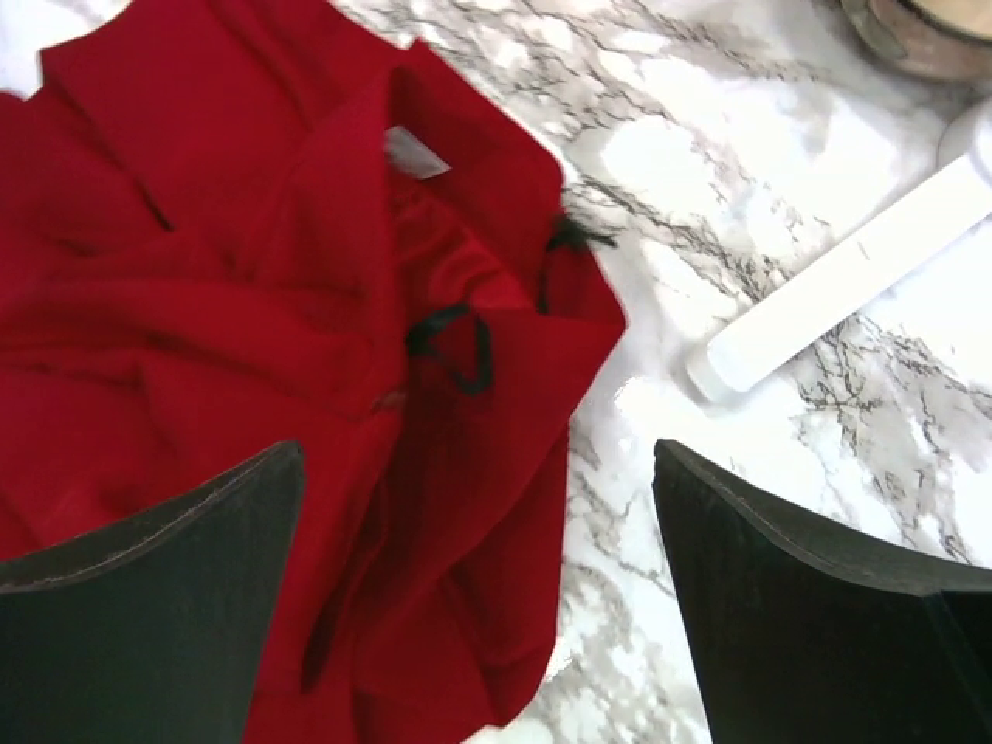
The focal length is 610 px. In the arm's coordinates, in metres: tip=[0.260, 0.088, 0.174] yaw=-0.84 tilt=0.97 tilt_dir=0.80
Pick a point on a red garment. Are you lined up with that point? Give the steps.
Red garment: pixel (222, 264)
Spot straight below the gripper: (508, 446)
Gap right in the image ≈ -0.136 m
Gap up in the image ≈ 0.086 m
Image right, in the arm's axes = (cos(yaw), sin(yaw)) = (cos(-0.84), sin(-0.84)) = (0.667, -0.745)
Image up, in the arm's axes = (-sin(yaw), cos(yaw)) = (0.745, 0.667)
Move = gap right × image right + gap up × image up = -0.136 × (0.667, -0.745) + 0.086 × (0.745, 0.667) = (-0.027, 0.159) m
Goal = tip + move = (0.260, 0.088) + (-0.027, 0.159) = (0.233, 0.247) m
Distance to move = √((-0.027)² + 0.159²) = 0.161 m
Lined up (within 0.02 m)? 0.161 ≥ 0.02, so no
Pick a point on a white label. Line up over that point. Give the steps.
White label: pixel (411, 155)
Spot straight below the gripper: (508, 446)
Gap right in the image ≈ -0.047 m
Gap up in the image ≈ 0.136 m
Image right, in the arm's axes = (cos(yaw), sin(yaw)) = (cos(-0.84), sin(-0.84)) = (0.667, -0.745)
Image up, in the arm's axes = (-sin(yaw), cos(yaw)) = (0.745, 0.667)
Move = gap right × image right + gap up × image up = -0.047 × (0.667, -0.745) + 0.136 × (0.745, 0.667) = (0.070, 0.126) m
Goal = tip + move = (0.260, 0.088) + (0.070, 0.126) = (0.330, 0.214) m
Distance to move = √(0.070² + 0.126²) = 0.144 m
Lined up before moving (within 0.02 m)? 0.144 ≥ 0.02, so no
